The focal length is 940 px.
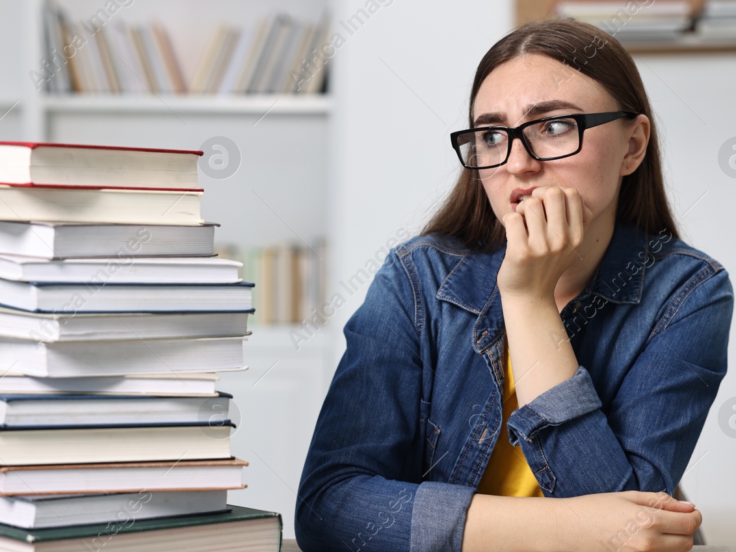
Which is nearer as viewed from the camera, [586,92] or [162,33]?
[586,92]

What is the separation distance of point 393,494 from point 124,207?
0.46 m

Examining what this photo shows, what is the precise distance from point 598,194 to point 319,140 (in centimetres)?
209

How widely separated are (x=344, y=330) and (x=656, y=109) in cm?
184

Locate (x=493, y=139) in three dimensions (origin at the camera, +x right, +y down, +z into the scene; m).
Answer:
(0.17, -0.19, 1.32)

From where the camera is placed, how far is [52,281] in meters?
0.83

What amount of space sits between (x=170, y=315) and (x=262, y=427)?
90.2 inches

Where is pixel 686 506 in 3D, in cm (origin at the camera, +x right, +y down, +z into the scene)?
(35, 25, 103)

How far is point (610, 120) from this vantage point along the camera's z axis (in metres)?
1.32

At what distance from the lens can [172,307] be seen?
865 mm

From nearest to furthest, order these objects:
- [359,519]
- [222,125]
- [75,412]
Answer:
1. [75,412]
2. [359,519]
3. [222,125]

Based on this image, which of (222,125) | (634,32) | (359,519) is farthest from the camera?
(222,125)

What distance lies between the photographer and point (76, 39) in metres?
3.12

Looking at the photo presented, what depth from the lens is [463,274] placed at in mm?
1409

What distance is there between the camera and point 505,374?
4.49ft

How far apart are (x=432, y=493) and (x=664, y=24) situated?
2.10 m

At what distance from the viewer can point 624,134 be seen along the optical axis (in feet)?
4.54

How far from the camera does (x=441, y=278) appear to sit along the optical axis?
141 cm

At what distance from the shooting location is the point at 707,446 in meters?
2.83

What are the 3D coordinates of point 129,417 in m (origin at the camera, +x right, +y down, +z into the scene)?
(-0.22, 0.13, 0.85)

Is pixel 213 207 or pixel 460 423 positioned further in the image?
pixel 213 207

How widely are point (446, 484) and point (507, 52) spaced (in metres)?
0.64
